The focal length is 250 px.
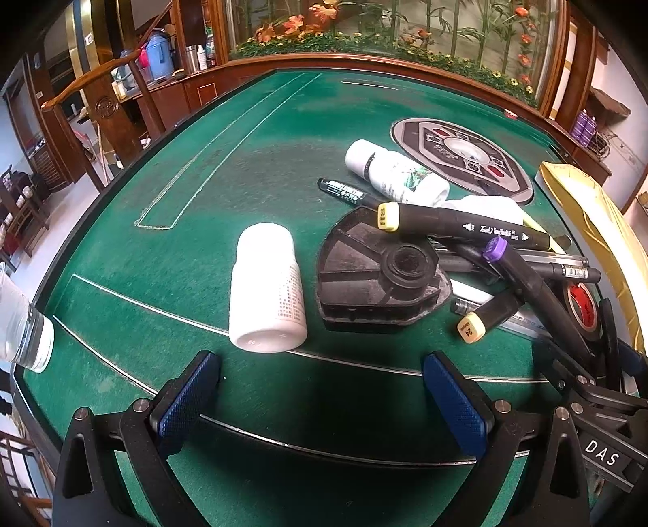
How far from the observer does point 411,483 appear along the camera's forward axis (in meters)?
0.08

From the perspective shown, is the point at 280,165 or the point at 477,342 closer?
the point at 477,342

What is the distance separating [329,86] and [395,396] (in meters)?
0.49

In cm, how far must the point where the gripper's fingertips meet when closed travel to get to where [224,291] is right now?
6.1

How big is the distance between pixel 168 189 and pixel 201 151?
7.1 cm

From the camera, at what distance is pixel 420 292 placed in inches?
3.96

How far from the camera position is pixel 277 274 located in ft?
0.33

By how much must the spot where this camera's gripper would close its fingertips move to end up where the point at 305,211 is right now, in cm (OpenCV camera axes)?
(-1.0, -8.2, 3.6)

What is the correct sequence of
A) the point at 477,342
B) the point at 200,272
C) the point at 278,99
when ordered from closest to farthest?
the point at 477,342, the point at 200,272, the point at 278,99

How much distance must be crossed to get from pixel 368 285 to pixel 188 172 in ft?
0.70

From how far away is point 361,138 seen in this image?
0.23 metres

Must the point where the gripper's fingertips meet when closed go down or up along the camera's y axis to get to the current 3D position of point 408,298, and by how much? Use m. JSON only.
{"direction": "up", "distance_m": 0.027}

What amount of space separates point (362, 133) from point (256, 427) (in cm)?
27.9

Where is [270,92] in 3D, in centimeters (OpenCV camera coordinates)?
(-9.0, -33.9, 35.0)

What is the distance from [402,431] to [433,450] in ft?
0.06

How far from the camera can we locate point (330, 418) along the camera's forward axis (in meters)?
0.10

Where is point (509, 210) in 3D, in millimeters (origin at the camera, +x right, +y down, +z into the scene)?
(126, -46, 126)

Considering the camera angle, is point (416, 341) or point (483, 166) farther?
point (483, 166)

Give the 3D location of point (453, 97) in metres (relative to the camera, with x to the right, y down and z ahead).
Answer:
(0.304, -0.416, 0.393)

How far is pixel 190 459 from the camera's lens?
3.27 inches

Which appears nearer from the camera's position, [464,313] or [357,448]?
[357,448]

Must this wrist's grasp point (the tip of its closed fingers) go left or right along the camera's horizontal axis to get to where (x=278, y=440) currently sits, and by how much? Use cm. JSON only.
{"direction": "left", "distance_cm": 1.8}

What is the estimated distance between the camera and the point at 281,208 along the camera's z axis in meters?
0.17

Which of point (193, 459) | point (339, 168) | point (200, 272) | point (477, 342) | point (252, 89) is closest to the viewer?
point (193, 459)

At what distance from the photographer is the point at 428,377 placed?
3.96 inches

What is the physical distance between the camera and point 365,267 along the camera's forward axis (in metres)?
0.11
